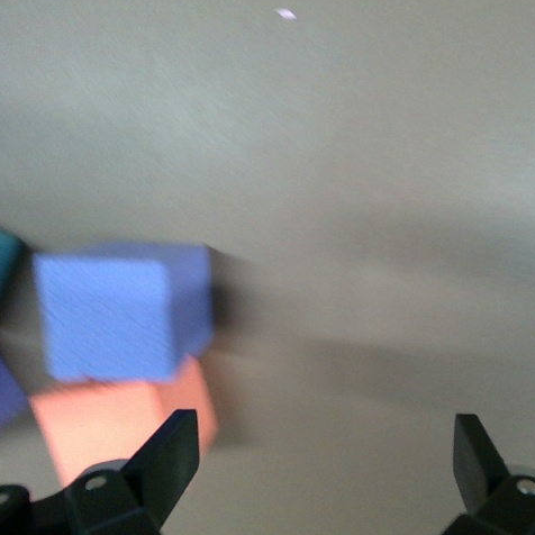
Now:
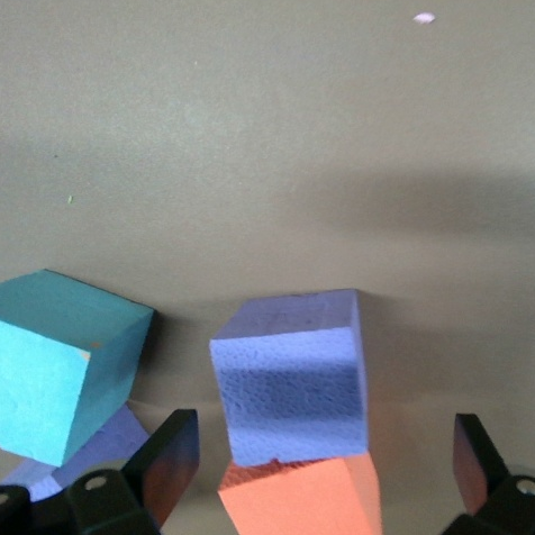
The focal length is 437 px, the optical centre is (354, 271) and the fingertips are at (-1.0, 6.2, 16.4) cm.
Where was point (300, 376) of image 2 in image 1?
[116, 302]
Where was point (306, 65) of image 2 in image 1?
[180, 38]
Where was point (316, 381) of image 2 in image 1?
[130, 307]
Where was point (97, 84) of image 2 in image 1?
out of view
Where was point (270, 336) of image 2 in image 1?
[95, 263]
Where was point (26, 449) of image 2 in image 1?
out of view
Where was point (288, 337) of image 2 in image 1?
[109, 266]
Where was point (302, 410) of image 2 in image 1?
[116, 333]
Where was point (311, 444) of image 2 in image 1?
[121, 365]
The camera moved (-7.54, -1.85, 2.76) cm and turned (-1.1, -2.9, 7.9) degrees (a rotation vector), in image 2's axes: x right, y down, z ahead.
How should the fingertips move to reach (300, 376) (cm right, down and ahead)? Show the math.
In image 1: (116, 302)
Lens distortion: small
With the camera's turn undone = (116, 302) rotated by (1.1, 2.9, -7.9) degrees = (150, 323)
Disparity in x = 150 - 300 = -150 px
Pixels from centre = 150 - 354 = -204 px
Depth = (focal length * move right - pixels from centre * move ahead) / disparity = (437 * (-7.54) - (-204) * 2.76) / (-150) = (-3294.98 - (-563.04)) / (-150) = -2731.94 / (-150) = 18.2 cm
Right of the camera = (x - centre x) * depth / focal length = (300 - 354) * 18.2 / 437 = -2.2 cm
Down from the camera = (y - centre y) * depth / focal length = (376 - 271) * 18.2 / 437 = 4.4 cm
Offset = (right, down, depth) - fingertips = (-2.2, 4.4, 18.2) - (-1.0, 6.2, 16.4) = (-1.2, -1.8, 1.8) cm
Between the fingers? no
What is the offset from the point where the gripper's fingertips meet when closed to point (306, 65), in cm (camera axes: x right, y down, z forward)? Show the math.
In image 1: (180, 38)
Lens distortion: small
With the camera's turn undone = (180, 38) rotated by (1.1, 2.9, -7.9) degrees = (173, 57)
Disparity in x = 173 - 306 = -133 px
Pixels from centre = 173 - 354 = -181 px
Depth = (focal length * move right - pixels from centre * move ahead) / disparity = (437 * (-7.54) - (-181) * 2.76) / (-133) = (-3294.98 - (-499.56)) / (-133) = -2795.42 / (-133) = 21.0 cm
Right of the camera = (x - centre x) * depth / focal length = (306 - 354) * 21.0 / 437 = -2.3 cm
Down from the camera = (y - centre y) * depth / focal length = (65 - 271) * 21.0 / 437 = -9.9 cm
Offset = (right, down, depth) - fingertips = (-2.3, -9.9, 21.0) - (-1.0, 6.2, 16.4) = (-1.3, -16.1, 4.6) cm
Between the fingers? no
